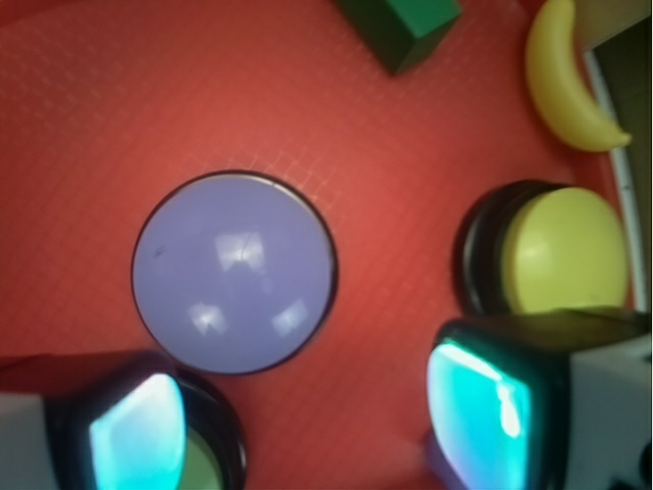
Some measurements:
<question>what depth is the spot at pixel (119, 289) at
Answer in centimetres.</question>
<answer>Depth: 14.0 centimetres.</answer>
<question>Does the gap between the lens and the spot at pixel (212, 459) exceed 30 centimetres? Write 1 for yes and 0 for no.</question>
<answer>0</answer>
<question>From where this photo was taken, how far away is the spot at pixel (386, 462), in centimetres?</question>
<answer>Roughly 15.5 centimetres.</answer>
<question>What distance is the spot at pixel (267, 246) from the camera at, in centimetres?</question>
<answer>The camera is 11.9 centimetres from the spot at pixel (267, 246).</answer>
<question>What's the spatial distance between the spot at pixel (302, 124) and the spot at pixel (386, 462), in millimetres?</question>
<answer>Looks like 164 millimetres.</answer>
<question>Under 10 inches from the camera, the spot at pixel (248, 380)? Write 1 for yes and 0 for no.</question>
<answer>1</answer>
